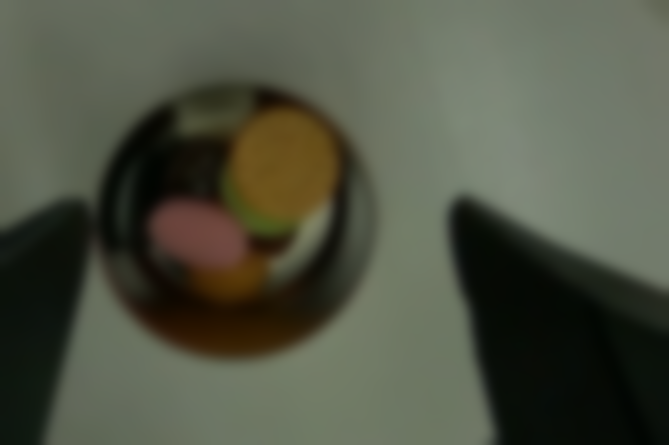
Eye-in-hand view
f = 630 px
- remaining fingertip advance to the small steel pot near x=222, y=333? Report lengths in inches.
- 1.1 inches.
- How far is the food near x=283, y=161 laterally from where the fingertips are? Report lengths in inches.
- Right 0.3 inches.
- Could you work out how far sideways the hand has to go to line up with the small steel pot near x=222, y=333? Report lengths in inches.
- Left 0.7 inches.
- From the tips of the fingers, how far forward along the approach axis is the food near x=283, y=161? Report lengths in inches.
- 2.9 inches.
